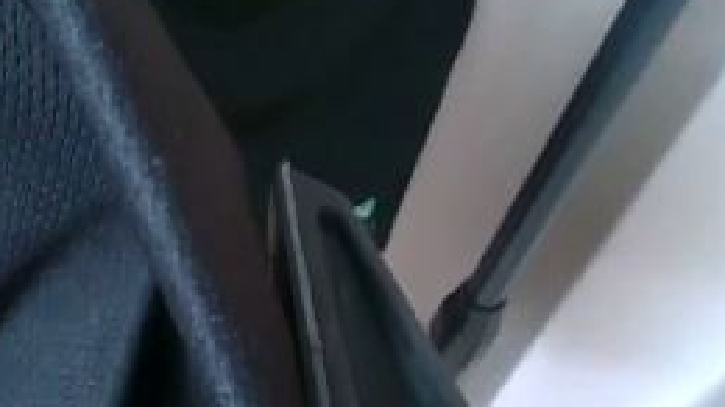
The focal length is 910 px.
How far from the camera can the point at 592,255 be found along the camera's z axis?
67.0 centimetres

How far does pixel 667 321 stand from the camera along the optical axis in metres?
0.702

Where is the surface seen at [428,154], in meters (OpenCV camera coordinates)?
(0.050, -0.039, 0.761)

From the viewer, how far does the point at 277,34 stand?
0.589 m

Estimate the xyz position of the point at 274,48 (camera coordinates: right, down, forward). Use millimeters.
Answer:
(-60, -102, 598)

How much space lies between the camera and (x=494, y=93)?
0.698 meters

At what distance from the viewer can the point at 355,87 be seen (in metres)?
0.645

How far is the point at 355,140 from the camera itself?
676 millimetres

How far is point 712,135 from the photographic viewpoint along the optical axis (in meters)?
0.568

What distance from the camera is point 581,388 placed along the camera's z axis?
785 millimetres

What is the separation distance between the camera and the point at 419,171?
77.8cm

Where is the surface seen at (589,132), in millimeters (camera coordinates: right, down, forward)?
(89, -28, 385)
